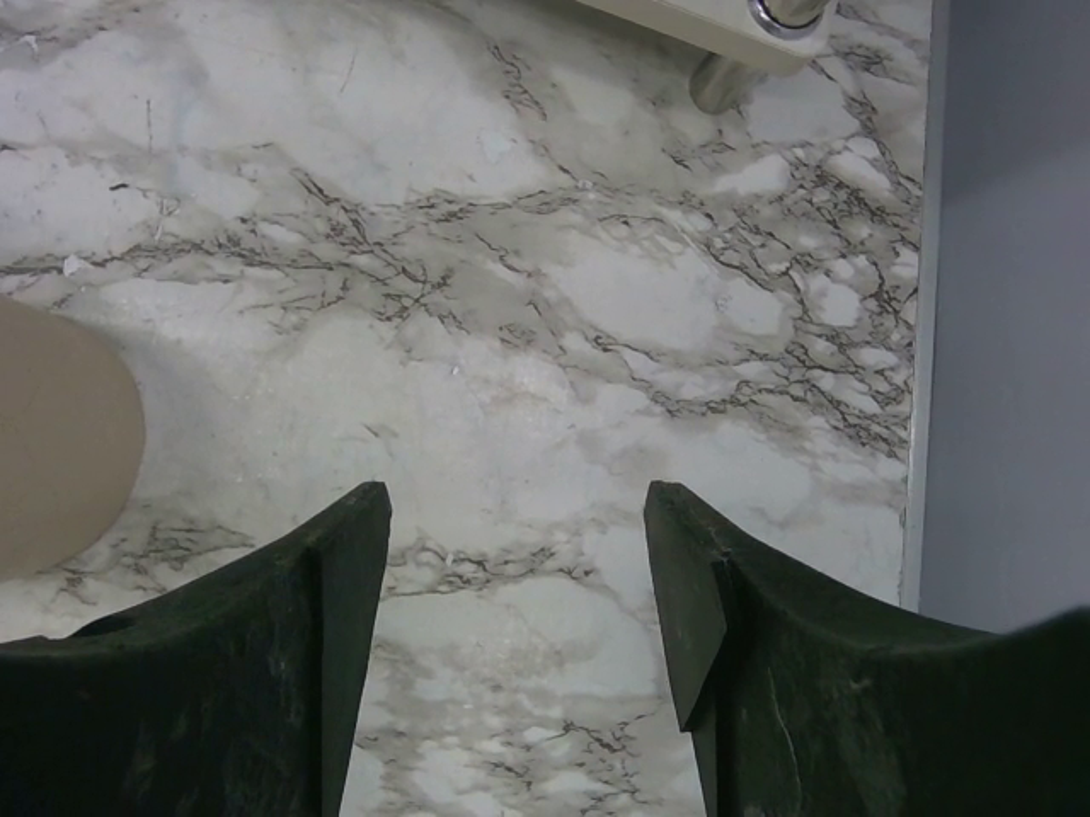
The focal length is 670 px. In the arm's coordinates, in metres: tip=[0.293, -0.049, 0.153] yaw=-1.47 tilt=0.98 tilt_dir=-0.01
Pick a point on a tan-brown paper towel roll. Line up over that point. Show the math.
Tan-brown paper towel roll: pixel (70, 399)
Spot straight below the gripper: (475, 484)
Error right in the picture ≈ -0.134 m
Error up in the picture ≈ 0.029 m
Picture right, in the arm's axes = (cos(yaw), sin(yaw)) = (cos(-1.47), sin(-1.47)) = (0.101, -0.995)
Picture up, in the arm's axes = (-sin(yaw), cos(yaw)) = (0.995, 0.101)
Move = error right * picture right + error up * picture up = -0.134 * (0.101, -0.995) + 0.029 * (0.995, 0.101) = (0.015, 0.136) m
Target = tip + move = (0.293, -0.049) + (0.015, 0.136) = (0.308, 0.087) m
Length of the move = sqrt(0.015^2 + 0.136^2) = 0.137 m
Lined up before moving (within 0.02 m)? 0.137 >= 0.02, so no
